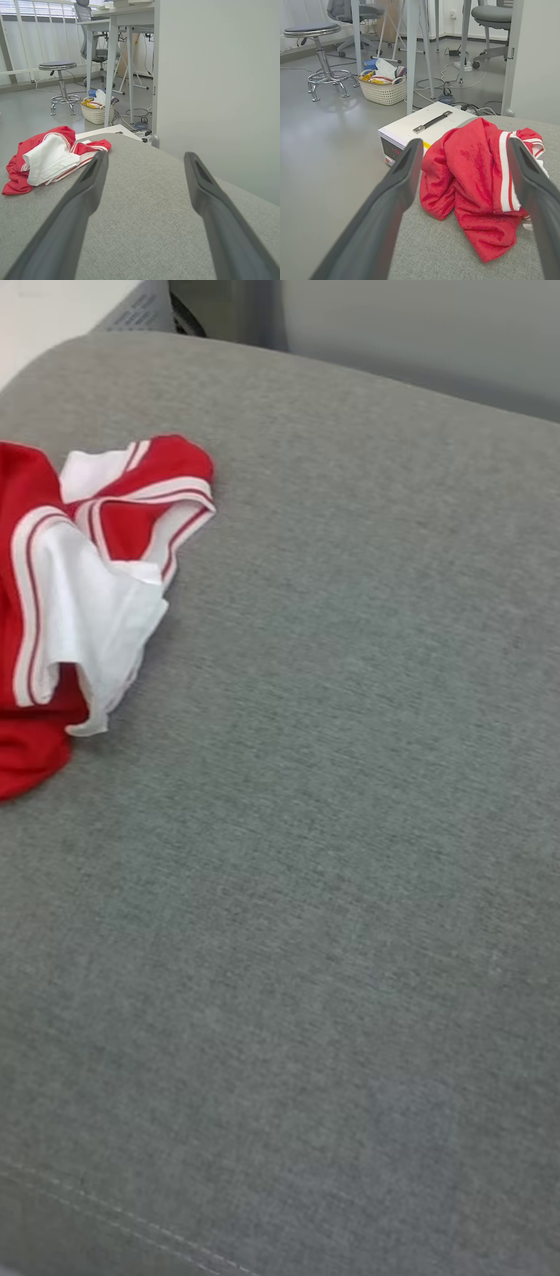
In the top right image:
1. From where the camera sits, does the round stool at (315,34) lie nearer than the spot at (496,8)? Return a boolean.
True
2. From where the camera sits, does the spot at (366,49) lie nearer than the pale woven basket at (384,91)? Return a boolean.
False
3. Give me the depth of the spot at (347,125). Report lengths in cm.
It's 129 cm away.
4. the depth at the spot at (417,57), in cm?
About 230 cm.
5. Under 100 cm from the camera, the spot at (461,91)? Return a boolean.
False
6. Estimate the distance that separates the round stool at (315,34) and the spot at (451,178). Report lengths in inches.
It comes to 56 in.
